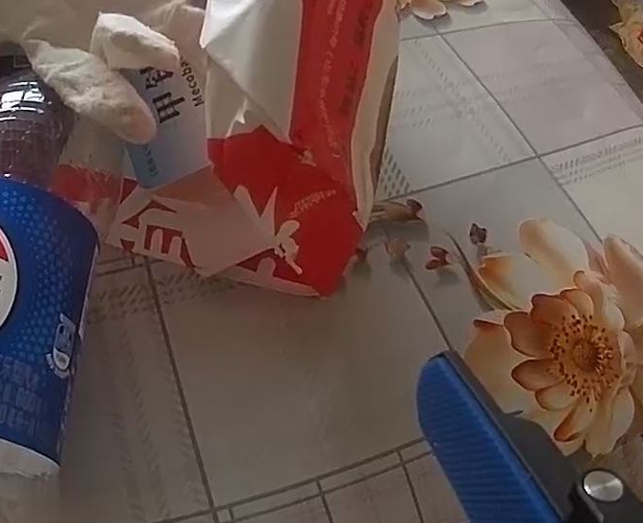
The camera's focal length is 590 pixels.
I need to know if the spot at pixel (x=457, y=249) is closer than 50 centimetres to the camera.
yes
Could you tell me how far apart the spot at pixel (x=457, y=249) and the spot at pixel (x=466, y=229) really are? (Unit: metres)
~0.011 metres
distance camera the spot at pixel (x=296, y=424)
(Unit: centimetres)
Looks like 19.9 centimetres.
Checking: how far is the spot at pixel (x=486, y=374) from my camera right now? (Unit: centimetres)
Maybe 21.5 centimetres.
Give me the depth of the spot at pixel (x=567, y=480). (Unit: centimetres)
Its depth is about 7.9 centimetres.
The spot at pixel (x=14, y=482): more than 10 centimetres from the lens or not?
yes
